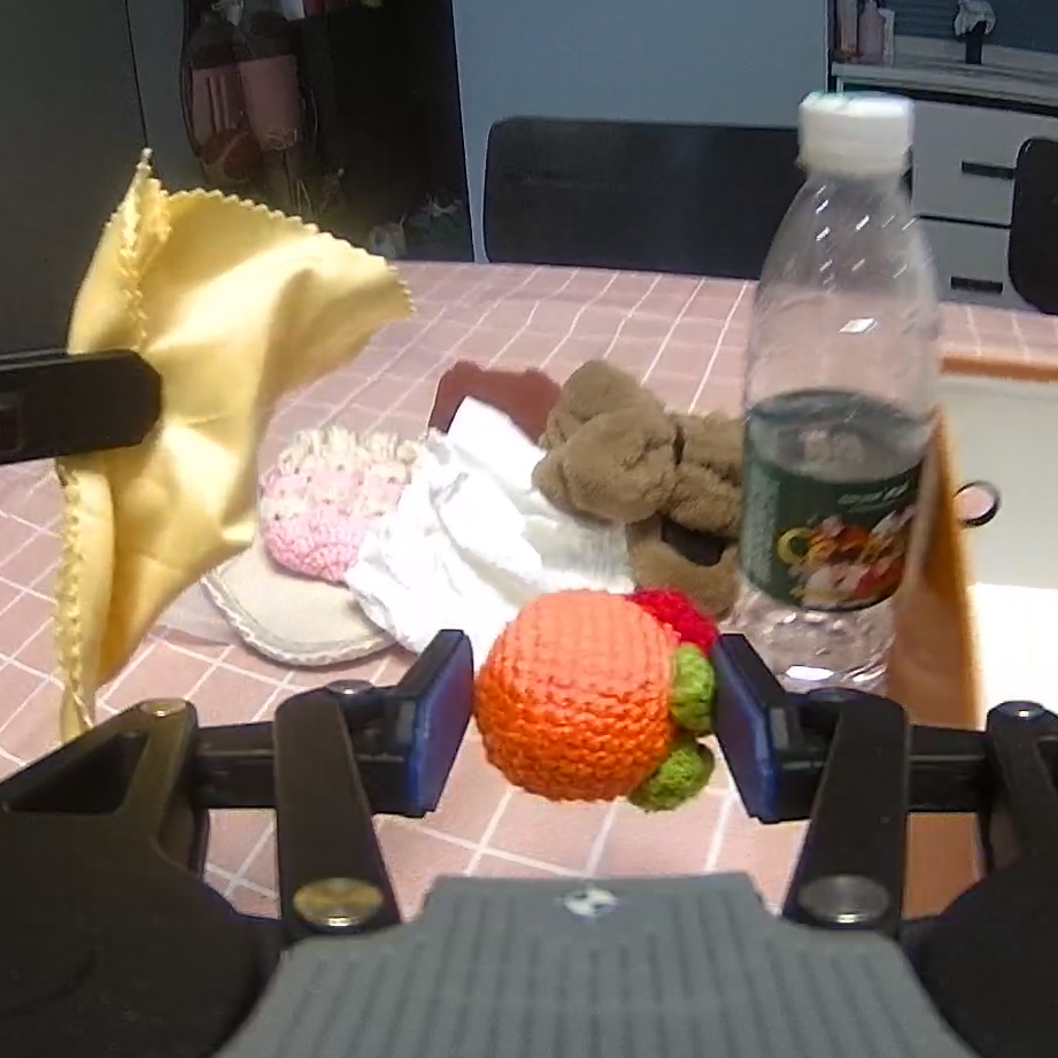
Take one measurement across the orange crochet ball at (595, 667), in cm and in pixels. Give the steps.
True size ≈ 3.9 cm
Endpoints: (591, 803), (598, 592)
Size in pixels = √((598 − 591)² + (803 − 592)²) = 211 px
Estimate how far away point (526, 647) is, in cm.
15.0
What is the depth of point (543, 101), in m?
1.955
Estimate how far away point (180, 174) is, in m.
2.525
